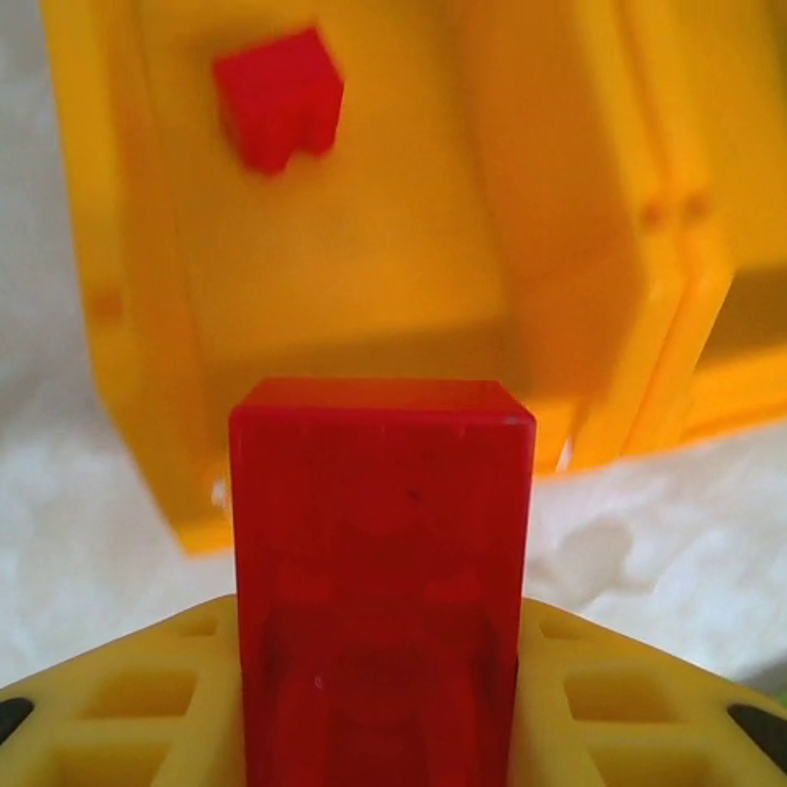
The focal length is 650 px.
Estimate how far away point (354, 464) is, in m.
0.062
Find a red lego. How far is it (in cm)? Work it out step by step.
Position in the image: (381, 492)
Edges: (238, 583), (520, 583)
Apparent size = 520 - 238 = 282 px
Actual size ≈ 2.8 cm
Distance = focal length × actual size / apparent size = 650 × 2.8 / 282 = 6.5 cm
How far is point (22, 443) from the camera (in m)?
0.190
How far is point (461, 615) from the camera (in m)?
0.066
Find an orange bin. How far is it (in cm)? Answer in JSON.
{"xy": [550, 187], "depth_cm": 16.5}
